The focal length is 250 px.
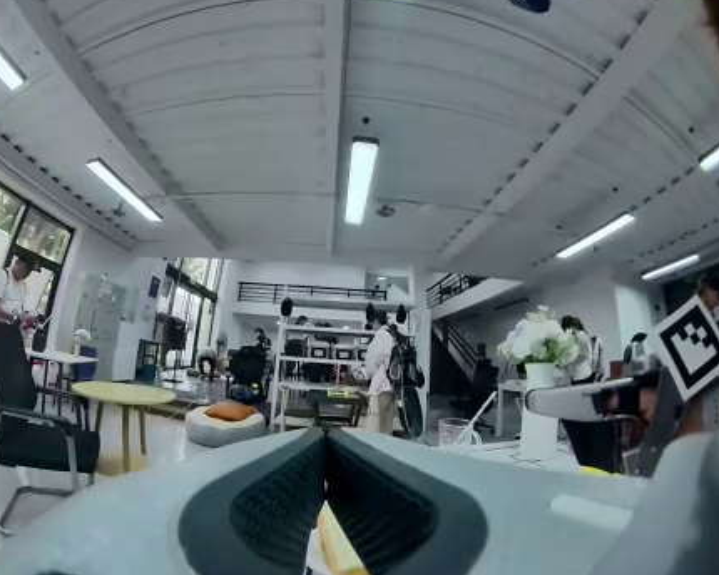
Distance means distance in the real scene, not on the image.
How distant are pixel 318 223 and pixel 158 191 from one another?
6.905ft

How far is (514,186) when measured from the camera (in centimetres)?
248.9

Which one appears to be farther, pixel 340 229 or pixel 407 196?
pixel 340 229

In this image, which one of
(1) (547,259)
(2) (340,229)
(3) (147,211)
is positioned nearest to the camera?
(3) (147,211)

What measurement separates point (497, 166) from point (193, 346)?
17.880 feet

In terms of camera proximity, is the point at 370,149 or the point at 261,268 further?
the point at 261,268

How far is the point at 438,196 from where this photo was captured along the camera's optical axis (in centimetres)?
288.4

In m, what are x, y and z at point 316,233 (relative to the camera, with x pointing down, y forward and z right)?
(-0.833, 3.757, -0.635)

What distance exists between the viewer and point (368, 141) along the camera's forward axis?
1737 millimetres

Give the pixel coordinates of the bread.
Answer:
[338,545]

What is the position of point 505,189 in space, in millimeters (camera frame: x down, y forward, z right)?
(-1104, 2614, 1653)

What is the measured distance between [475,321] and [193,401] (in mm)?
5518

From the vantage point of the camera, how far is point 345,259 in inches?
165.30

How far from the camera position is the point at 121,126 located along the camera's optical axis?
1478mm

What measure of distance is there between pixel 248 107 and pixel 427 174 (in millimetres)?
1817

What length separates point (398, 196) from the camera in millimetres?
2919

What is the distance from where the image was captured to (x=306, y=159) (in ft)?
7.70

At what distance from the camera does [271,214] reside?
10.720 ft
